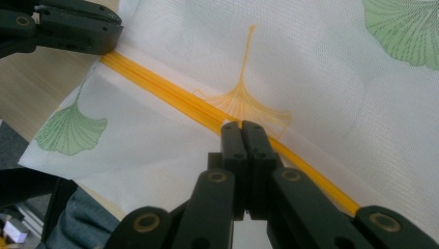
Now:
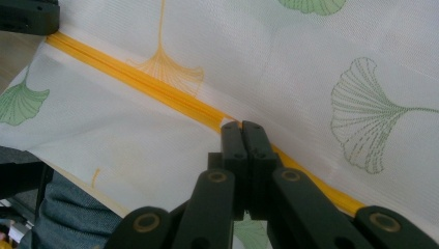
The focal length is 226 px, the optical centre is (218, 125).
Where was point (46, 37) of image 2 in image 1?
[100, 56]
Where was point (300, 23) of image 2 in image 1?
[406, 75]
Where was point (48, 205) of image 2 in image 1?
[68, 224]
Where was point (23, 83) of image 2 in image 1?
[74, 106]
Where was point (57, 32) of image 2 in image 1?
[113, 52]
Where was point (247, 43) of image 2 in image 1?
[338, 89]
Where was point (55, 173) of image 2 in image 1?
[79, 190]
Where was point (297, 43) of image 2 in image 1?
[399, 97]
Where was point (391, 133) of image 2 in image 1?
out of view
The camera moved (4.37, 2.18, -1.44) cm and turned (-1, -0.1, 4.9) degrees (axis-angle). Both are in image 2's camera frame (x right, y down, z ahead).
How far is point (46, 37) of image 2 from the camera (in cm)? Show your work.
Match in image 1: (100, 56)
Lens distortion: small
Without the rotation = (100, 56) rotated by (1, 0.1, -4.9) degrees = (94, 62)
Disparity in x = 94 - 46 = 48 px
Pixels from centre = 94 - 218 = -124 px
Depth = (focal length * move right - pixels from centre * move ahead) / disparity = (226 * 4.37 - (-124) * (-1.44)) / 48 = (987.62 - 178.56) / 48 = 809.06 / 48 = 16.9 cm
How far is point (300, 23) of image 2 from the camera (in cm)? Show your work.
Match in image 1: (406, 75)
Lens distortion: small
Without the rotation = (406, 75) rotated by (1, 0.1, -4.9) degrees = (402, 55)
Disparity in x = 402 - 300 = 102 px
Pixels from centre = 402 - 218 = 184 px
Depth = (focal length * move right - pixels from centre * move ahead) / disparity = (226 * 4.37 - 184 * (-1.44)) / 102 = (987.62 - (-264.96)) / 102 = 1252.58 / 102 = 12.3 cm
